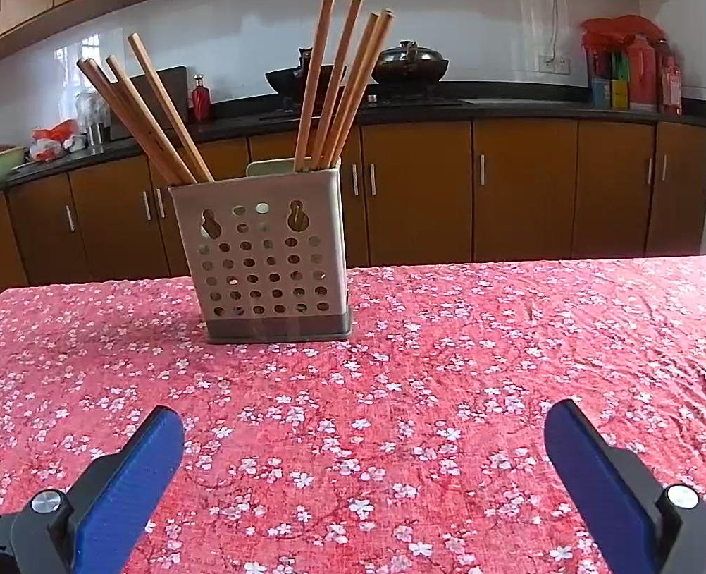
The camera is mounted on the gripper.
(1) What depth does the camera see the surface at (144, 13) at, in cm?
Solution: Depth: 162 centimetres.
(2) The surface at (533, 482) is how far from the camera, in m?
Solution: The camera is 0.21 metres from the surface at (533, 482).
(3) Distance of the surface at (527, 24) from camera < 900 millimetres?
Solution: No
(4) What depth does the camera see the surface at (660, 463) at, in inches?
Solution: Maybe 8 inches.
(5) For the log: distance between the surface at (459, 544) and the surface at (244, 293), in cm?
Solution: roughly 25 centimetres
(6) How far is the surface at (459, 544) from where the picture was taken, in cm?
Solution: I'd say 18 centimetres.
